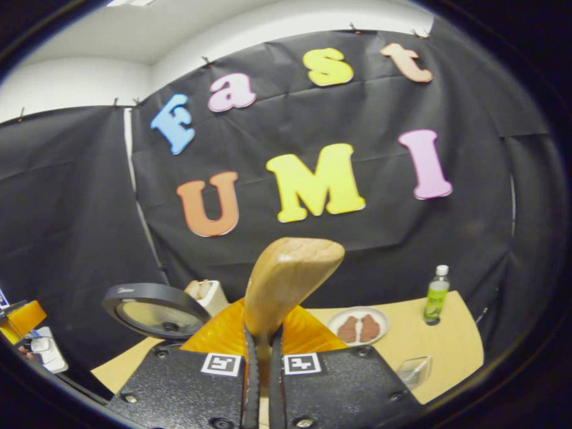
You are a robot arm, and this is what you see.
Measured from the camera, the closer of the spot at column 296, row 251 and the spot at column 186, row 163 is the spot at column 296, row 251.
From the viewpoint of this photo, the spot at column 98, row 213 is 30 inches away.
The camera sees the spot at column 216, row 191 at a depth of 34 inches.
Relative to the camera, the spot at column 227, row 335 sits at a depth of 3 inches.
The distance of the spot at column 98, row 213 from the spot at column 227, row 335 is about 46 inches.
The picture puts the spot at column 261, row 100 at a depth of 31 inches.
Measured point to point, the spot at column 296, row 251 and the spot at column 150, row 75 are 70 inches apart.
